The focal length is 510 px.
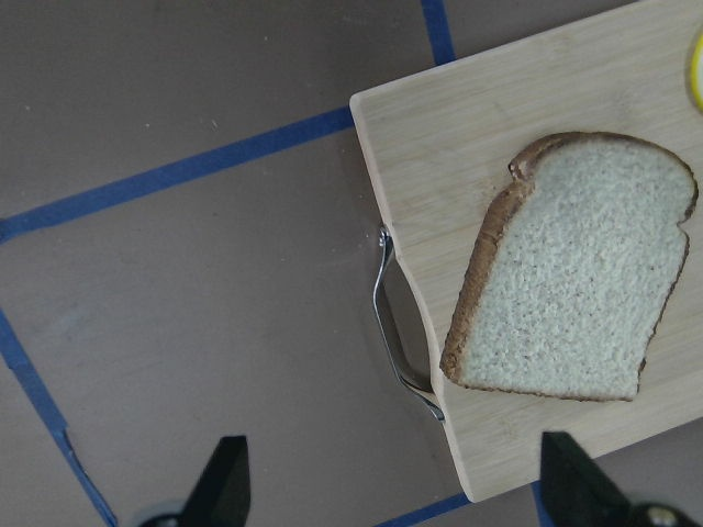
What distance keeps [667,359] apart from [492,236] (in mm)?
140

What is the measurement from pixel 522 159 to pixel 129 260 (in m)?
0.19

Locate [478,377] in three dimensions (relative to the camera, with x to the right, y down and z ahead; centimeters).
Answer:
(6.2, 5.6, 25.4)

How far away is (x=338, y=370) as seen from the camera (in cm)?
27.2

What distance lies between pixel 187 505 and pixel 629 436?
0.28 m

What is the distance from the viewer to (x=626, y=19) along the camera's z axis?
0.745 feet

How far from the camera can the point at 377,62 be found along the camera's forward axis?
0.750ft

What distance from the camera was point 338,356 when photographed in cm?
26.9

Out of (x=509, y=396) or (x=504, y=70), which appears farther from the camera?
(x=509, y=396)

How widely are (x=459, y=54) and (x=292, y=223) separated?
0.11 meters

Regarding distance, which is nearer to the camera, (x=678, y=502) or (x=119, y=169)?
(x=119, y=169)

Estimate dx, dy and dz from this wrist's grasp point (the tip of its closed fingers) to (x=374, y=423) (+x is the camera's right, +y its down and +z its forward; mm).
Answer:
(0, 31, 125)

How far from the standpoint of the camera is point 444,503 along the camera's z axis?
31.0 cm

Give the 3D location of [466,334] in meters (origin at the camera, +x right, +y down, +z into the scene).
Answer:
(0.054, 0.034, 0.245)

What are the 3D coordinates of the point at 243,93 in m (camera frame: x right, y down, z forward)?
(-0.048, -0.075, 0.224)

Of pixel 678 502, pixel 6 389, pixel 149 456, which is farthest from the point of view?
pixel 678 502

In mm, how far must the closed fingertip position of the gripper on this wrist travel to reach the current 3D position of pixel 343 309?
108

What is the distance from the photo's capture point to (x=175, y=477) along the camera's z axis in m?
0.28

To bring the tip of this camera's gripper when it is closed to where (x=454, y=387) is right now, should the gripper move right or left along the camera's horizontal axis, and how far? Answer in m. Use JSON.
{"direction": "right", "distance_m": 0.041}

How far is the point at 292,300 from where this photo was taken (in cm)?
25.6

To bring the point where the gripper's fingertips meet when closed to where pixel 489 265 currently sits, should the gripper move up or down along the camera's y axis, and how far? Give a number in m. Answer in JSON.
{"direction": "up", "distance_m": 0.057}

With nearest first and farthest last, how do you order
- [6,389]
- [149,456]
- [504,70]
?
[504,70] < [6,389] < [149,456]

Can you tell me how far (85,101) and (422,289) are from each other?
0.17m

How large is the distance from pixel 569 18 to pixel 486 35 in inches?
1.61

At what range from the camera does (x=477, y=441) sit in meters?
0.28

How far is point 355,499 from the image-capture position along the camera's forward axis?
29.8 centimetres

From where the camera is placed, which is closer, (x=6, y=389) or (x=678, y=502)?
(x=6, y=389)
